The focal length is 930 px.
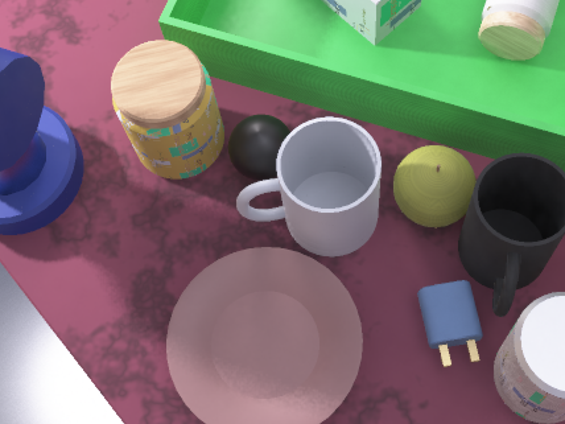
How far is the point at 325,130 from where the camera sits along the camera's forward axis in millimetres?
730

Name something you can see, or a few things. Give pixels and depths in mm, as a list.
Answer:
- jar (168, 108): 718 mm
- can (559, 357): 630 mm
- mug (520, 214): 780 mm
- ball (256, 145): 764 mm

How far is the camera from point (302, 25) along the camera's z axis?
0.863 meters

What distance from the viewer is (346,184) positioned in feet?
2.626

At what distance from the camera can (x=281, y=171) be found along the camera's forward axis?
71.8 cm

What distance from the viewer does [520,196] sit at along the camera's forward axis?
74.9 cm

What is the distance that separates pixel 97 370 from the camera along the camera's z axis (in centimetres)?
76.1

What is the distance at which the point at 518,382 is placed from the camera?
65.9 centimetres
